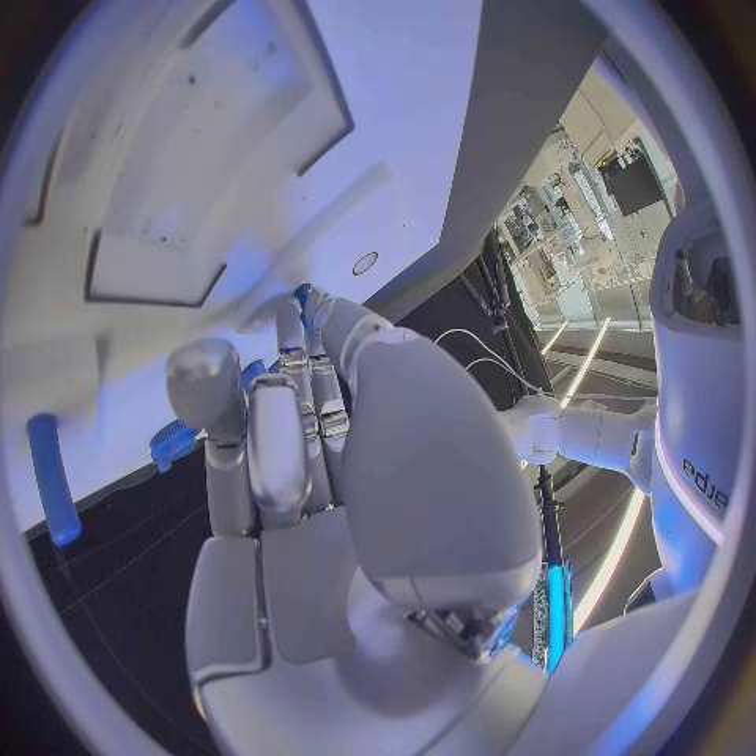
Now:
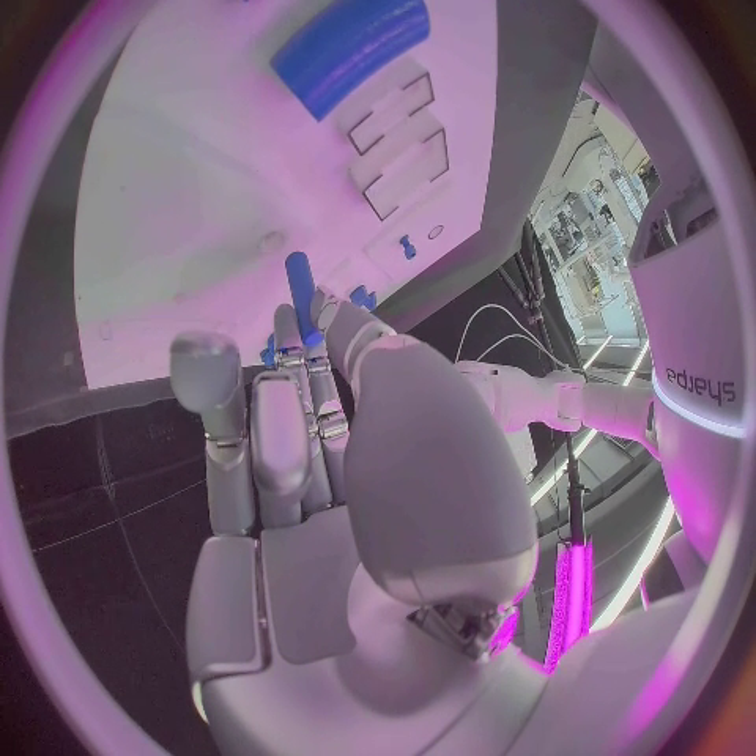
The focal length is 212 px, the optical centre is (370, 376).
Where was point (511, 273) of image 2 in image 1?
[473, 280]
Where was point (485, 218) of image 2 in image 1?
[448, 227]
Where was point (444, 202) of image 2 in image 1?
[376, 212]
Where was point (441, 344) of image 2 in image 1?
hidden
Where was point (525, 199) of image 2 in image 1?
[501, 199]
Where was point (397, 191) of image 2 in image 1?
[209, 231]
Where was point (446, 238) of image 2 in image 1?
[388, 264]
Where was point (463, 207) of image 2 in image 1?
[414, 216]
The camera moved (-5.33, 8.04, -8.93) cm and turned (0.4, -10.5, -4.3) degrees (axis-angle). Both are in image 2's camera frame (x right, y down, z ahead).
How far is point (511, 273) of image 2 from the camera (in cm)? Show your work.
In image 1: (473, 280)
Lens distortion: too large to triangulate
Estimated depth ≈ 63.7 cm
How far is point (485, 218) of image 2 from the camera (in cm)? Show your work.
In image 1: (448, 227)
Lens distortion: too large to triangulate
Estimated depth ≈ 26.8 cm
